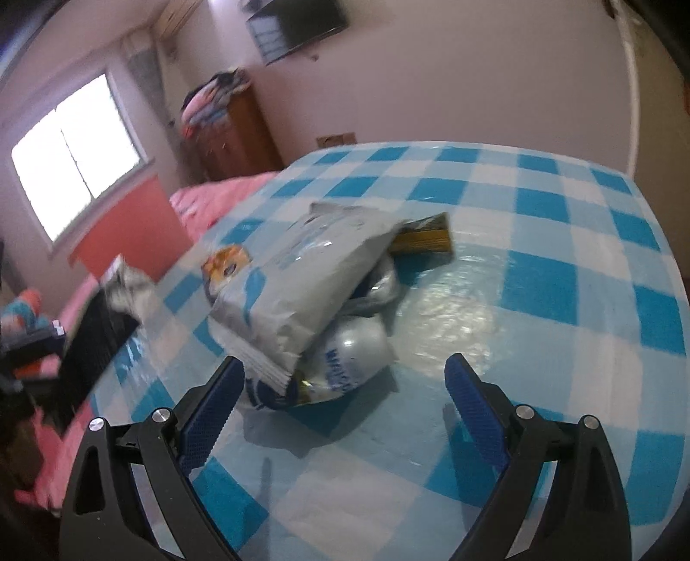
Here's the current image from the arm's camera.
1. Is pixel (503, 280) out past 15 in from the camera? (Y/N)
N.
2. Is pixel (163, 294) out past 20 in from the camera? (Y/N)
N.
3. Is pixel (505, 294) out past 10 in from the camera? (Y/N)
N.
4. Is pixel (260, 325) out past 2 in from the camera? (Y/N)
Y.
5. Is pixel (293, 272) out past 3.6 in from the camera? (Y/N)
Y.
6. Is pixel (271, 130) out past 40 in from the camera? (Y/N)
Y.
